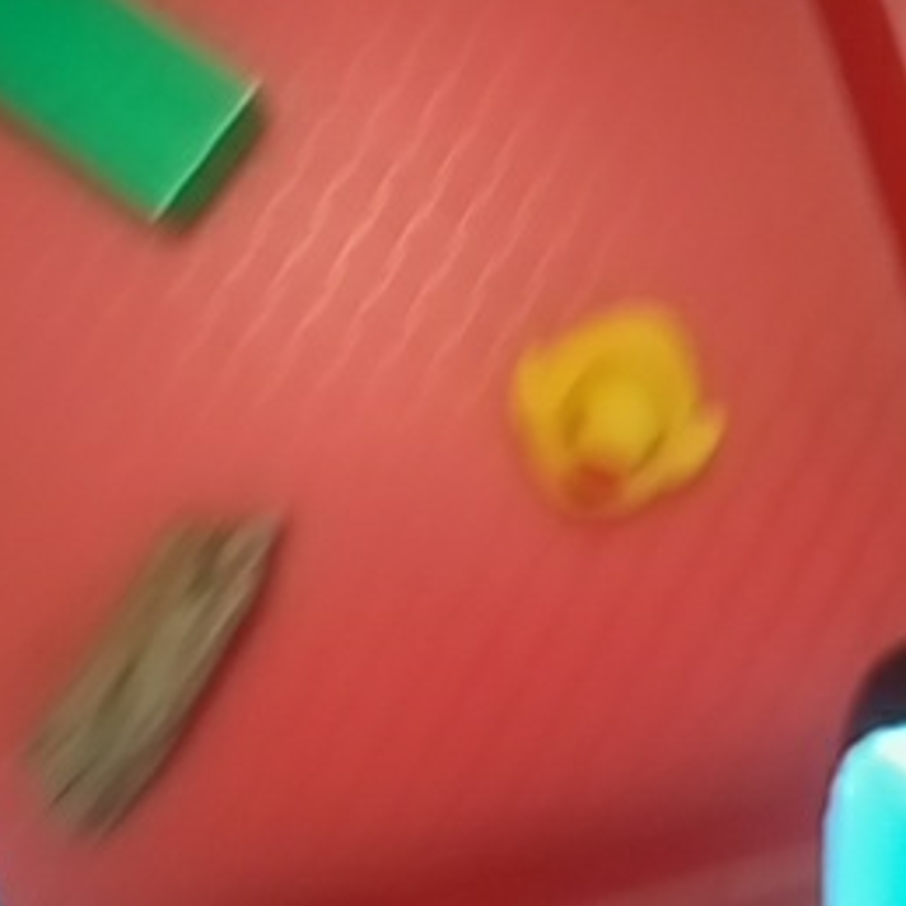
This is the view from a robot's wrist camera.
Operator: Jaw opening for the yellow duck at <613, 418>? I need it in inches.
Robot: 1.3 in.
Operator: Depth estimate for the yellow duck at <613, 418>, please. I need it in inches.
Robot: 7.6 in.
